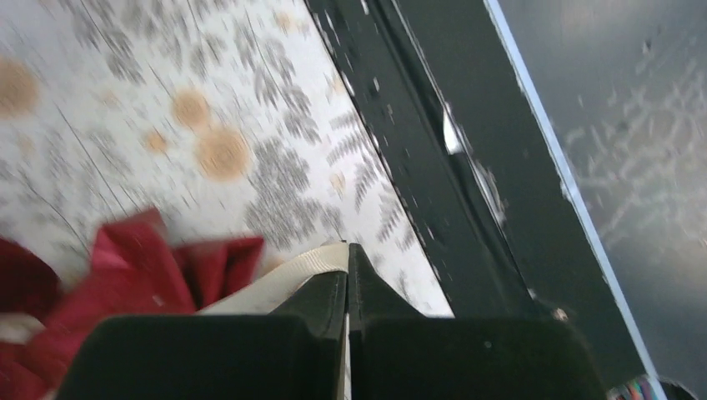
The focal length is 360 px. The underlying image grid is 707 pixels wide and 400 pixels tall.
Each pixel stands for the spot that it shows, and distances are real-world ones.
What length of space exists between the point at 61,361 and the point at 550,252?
13.72 inches

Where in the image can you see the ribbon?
(293,279)

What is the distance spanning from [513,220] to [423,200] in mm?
73

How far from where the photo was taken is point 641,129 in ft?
0.899

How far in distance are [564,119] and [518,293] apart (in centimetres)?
14.1

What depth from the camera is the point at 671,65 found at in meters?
0.269

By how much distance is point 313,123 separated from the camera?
27.7cm

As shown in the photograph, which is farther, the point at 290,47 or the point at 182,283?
the point at 290,47

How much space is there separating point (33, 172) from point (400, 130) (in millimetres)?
290

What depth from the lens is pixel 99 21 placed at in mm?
269

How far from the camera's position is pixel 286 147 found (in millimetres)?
278

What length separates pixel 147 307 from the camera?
21.9 centimetres

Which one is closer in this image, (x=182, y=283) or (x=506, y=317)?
(x=182, y=283)

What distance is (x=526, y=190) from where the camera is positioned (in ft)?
0.912

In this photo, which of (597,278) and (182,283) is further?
(597,278)

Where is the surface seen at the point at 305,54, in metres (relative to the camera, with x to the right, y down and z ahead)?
(-0.038, -0.114, 0.272)

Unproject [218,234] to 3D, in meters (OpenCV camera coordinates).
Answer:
(-0.109, 0.024, 0.285)

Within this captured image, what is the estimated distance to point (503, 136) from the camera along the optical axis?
27.4cm
